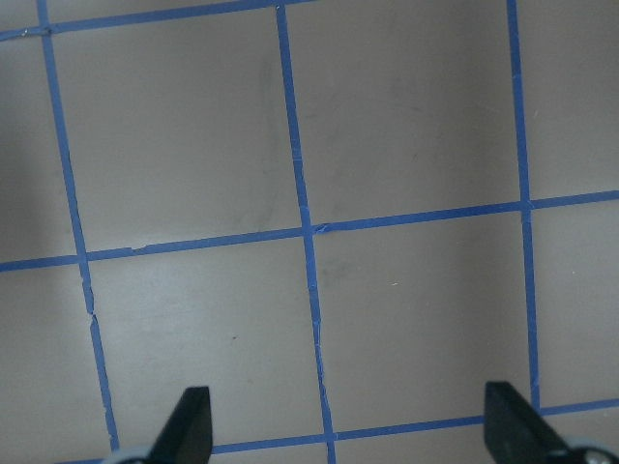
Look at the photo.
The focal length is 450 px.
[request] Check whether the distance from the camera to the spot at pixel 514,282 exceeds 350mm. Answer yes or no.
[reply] yes
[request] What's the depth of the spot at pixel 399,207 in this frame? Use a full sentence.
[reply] The z-distance from the camera to the spot at pixel 399,207 is 479mm.
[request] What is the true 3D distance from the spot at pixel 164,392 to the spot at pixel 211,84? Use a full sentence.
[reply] Taking depth into account, the spot at pixel 164,392 and the spot at pixel 211,84 are 337mm apart.
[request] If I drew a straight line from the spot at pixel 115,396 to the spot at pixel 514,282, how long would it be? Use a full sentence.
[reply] A straight line from the spot at pixel 115,396 to the spot at pixel 514,282 would be 455mm long.
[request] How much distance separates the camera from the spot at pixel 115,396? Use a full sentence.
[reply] Relative to the camera, the spot at pixel 115,396 sits at a depth of 496mm.
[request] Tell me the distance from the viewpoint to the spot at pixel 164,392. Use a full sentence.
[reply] Measured from the camera, the spot at pixel 164,392 is 497mm away.
